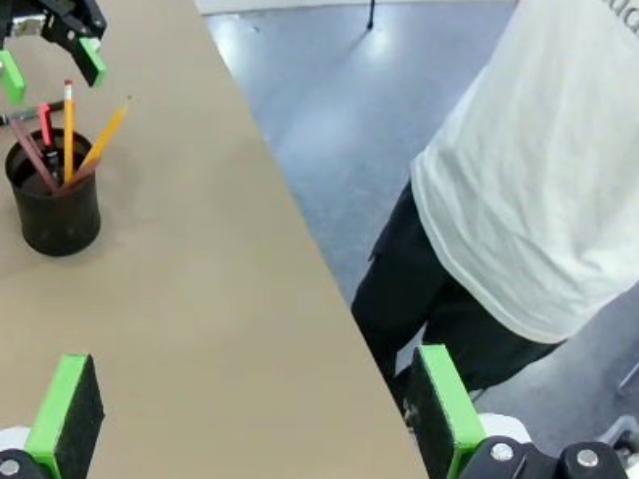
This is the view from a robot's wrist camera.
Depth estimate for the surface at [565, 126], please. Tell me briefly.
Depth: 56.2 cm.
Which of the surface at [531, 173] and the surface at [431, 91] is at the greater distance from the camera? Tell me briefly.
It's the surface at [431, 91].
Let me know whether the surface at [451, 71] is farther from the camera than 400 cm. Answer yes or no.
no
Report the depth value at the surface at [565, 297]. Tell me briefly.
About 66.7 cm from the camera.
Please estimate how far the surface at [565, 297] lies from the surface at [531, 173]. Tell me briefly.
I'd say 16.3 cm.
Where along the depth axis is the surface at [593, 205], counting from the camera? Tell me briefly.
The surface at [593, 205] sits about 57.8 cm away.
